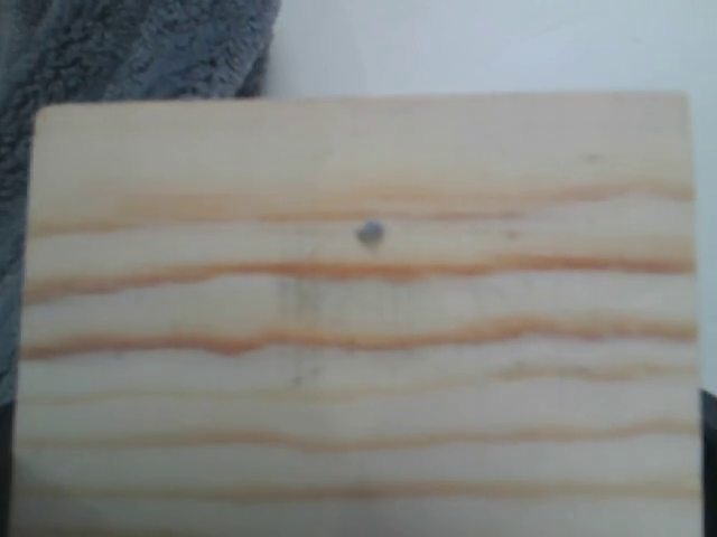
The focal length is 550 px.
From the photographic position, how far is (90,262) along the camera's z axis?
2.72 inches

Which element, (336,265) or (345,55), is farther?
(345,55)

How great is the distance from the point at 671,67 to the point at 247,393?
5.25 inches

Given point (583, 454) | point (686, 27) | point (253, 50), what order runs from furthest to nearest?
point (686, 27), point (253, 50), point (583, 454)

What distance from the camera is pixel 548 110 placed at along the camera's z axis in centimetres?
6.3

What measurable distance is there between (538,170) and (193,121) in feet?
0.138

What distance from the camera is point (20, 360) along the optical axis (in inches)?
2.73

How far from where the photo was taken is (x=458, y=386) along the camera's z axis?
62 millimetres

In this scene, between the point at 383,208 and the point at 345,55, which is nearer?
the point at 383,208

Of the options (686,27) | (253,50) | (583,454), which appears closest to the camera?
(583,454)

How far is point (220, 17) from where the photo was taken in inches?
4.40

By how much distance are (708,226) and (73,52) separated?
14.6cm

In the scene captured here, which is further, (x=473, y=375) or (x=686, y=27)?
(x=686, y=27)

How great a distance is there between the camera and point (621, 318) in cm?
6.0

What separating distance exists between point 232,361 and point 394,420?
0.066 feet

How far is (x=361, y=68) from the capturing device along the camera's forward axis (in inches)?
5.98

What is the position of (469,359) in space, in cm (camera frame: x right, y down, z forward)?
(1.3, 1.3, 6.2)

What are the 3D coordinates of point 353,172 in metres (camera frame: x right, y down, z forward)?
(0.000, -0.008, 0.066)

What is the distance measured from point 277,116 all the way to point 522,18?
0.104 meters

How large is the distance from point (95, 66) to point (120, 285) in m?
0.059

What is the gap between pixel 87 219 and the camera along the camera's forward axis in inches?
2.75

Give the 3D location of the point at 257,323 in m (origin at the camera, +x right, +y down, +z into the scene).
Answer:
(-0.012, 0.010, 0.065)

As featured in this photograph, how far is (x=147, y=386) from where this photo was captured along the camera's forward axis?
0.066 metres
